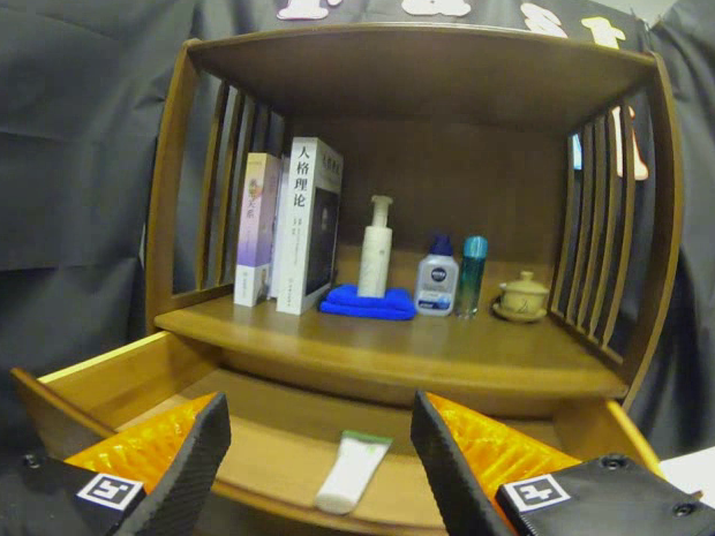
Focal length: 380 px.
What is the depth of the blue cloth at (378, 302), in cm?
56.2
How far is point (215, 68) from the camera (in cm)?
45.4
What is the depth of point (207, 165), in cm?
50.1
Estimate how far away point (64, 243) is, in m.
0.809
